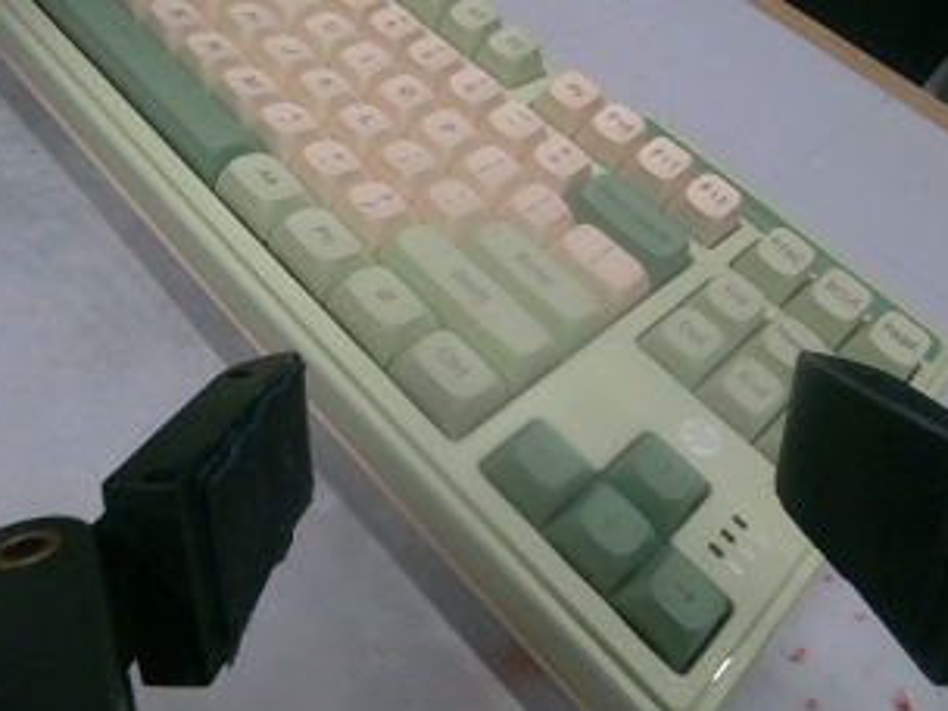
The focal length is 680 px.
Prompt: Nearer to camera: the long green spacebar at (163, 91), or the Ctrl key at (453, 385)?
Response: Ctrl key

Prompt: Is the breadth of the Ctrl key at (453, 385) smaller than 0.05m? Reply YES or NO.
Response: YES

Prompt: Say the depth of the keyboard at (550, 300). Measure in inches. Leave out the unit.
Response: 6.6

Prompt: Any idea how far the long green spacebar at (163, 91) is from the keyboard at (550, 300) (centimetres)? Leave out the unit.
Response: 11.9

